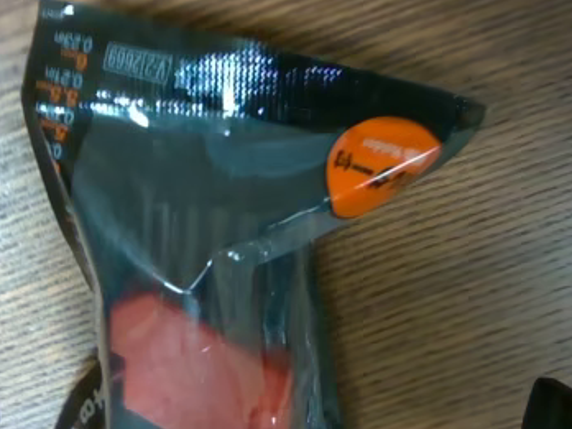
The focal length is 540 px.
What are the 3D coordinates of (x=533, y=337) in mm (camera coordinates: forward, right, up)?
(139, 63, -32)

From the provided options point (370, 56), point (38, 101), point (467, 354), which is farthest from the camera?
point (467, 354)

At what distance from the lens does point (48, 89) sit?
0.293ft

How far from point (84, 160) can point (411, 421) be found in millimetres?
105

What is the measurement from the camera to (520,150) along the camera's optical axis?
12.4 centimetres

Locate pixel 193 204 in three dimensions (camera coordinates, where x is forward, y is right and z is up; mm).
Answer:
(94, -17, 2)

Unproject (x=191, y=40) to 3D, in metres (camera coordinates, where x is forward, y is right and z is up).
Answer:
(0.088, -0.016, 0.029)

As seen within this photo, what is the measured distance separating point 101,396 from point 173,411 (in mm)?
18

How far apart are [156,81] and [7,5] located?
39 millimetres

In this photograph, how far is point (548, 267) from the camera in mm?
134

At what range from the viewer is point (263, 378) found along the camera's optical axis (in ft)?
0.357

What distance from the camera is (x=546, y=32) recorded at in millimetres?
117

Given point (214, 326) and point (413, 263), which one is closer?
point (214, 326)

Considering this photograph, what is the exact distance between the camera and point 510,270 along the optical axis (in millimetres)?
132

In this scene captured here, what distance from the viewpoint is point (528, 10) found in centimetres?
11.6

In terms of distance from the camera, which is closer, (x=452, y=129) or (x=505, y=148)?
(x=452, y=129)

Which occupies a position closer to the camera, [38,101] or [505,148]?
[38,101]

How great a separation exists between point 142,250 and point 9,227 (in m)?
0.037

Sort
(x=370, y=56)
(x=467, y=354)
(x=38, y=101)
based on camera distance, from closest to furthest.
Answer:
(x=38, y=101) → (x=370, y=56) → (x=467, y=354)

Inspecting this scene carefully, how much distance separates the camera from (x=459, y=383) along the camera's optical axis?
0.139 meters

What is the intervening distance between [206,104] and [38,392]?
0.083 m

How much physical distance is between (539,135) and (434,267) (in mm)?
38

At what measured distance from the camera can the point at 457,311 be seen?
133 mm
